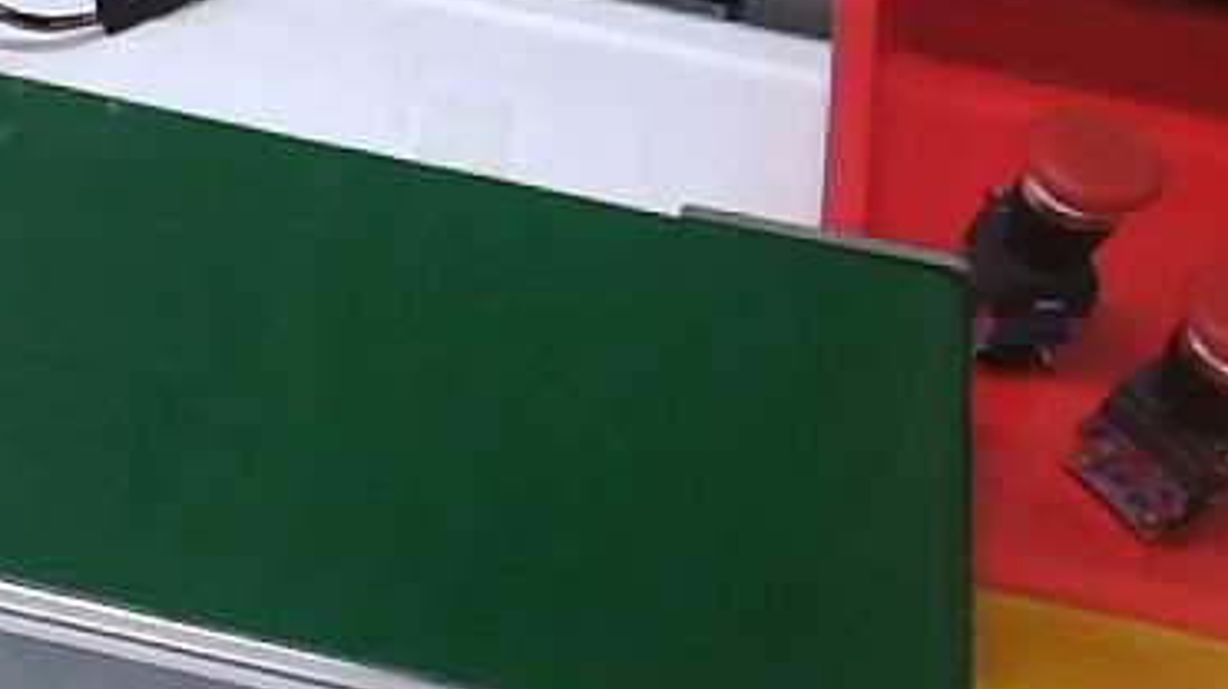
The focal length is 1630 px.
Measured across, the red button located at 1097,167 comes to 1.4 inches.
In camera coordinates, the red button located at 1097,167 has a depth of 17.2 inches.
